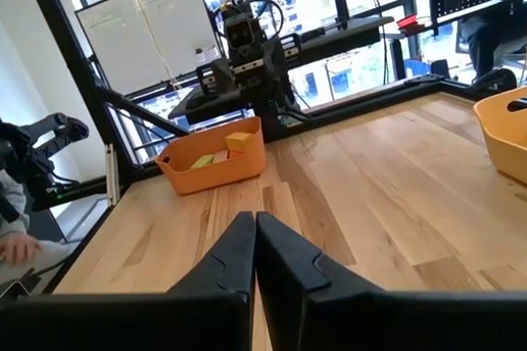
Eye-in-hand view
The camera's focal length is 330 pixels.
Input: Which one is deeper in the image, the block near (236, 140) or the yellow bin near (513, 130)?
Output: the block
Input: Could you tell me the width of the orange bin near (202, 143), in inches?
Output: 7.4 in
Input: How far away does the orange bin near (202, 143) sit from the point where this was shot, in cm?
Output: 71.2 cm
